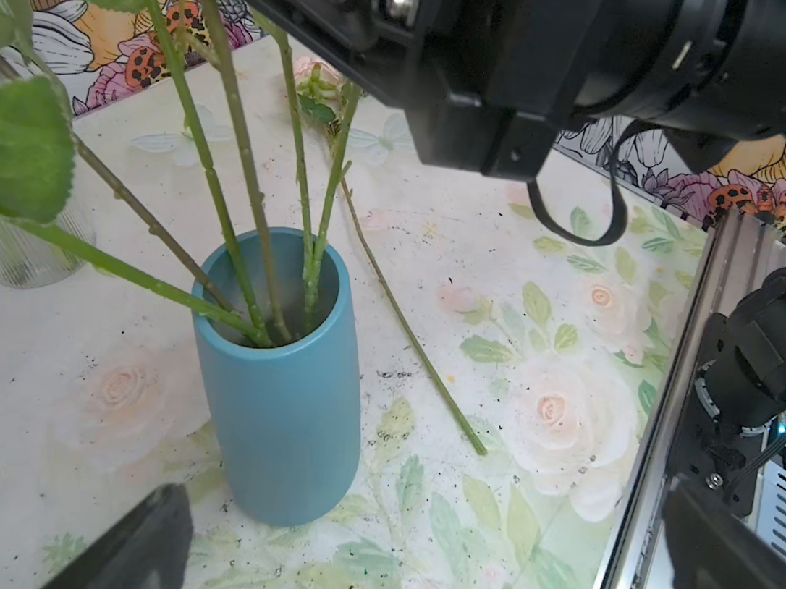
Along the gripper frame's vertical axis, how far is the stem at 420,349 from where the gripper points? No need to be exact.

Down: 8 in.

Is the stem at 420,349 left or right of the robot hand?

Left.

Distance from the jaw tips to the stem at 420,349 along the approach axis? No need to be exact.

About 12 in.

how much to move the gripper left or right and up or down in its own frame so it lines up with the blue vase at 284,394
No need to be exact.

Left: 3 in and down: 3 in.

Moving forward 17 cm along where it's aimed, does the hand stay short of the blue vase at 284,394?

Nope.

